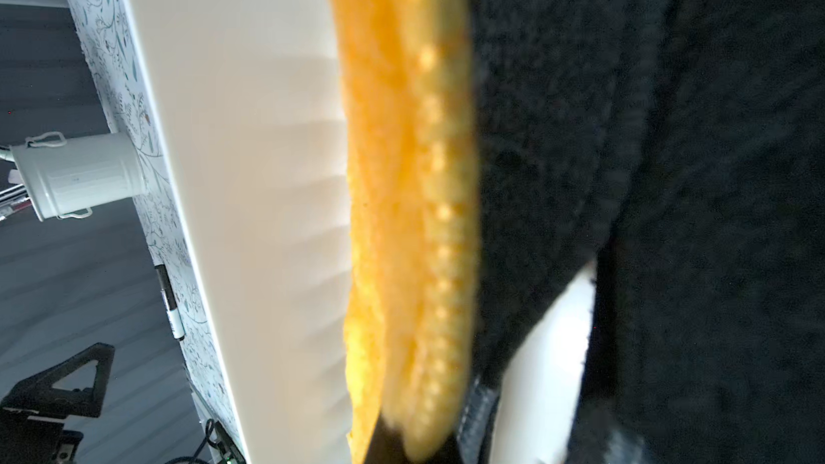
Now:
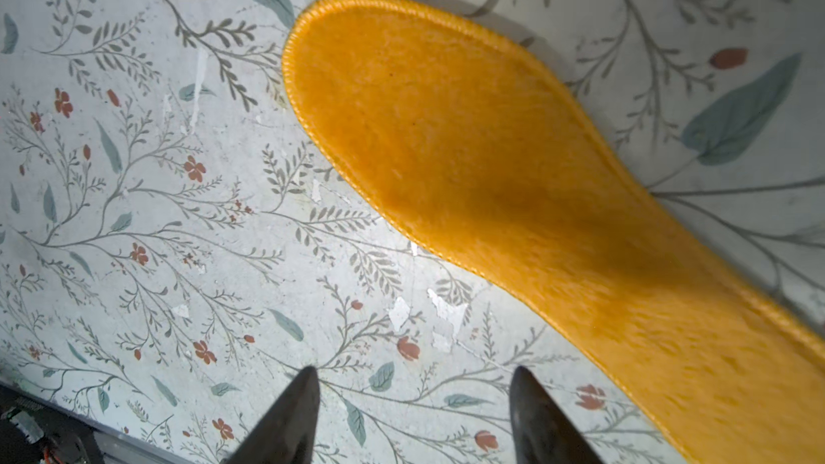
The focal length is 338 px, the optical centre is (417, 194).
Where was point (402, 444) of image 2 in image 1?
out of view
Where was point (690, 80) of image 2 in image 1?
out of view
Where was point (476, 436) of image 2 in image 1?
out of view
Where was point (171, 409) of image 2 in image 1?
out of view
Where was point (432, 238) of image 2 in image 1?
out of view
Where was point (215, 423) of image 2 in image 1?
out of view
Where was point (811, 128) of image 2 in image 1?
out of view
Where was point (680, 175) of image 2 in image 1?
out of view
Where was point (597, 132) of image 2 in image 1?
out of view
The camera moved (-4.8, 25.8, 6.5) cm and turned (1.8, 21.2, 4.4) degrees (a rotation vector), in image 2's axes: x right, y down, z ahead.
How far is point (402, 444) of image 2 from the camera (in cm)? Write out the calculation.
Same point in image 1: out of view, so can't triangulate
Estimated depth ≈ 18.8 cm
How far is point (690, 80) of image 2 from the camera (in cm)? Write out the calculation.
Same point in image 1: out of view, so can't triangulate
Estimated depth ≈ 10.1 cm
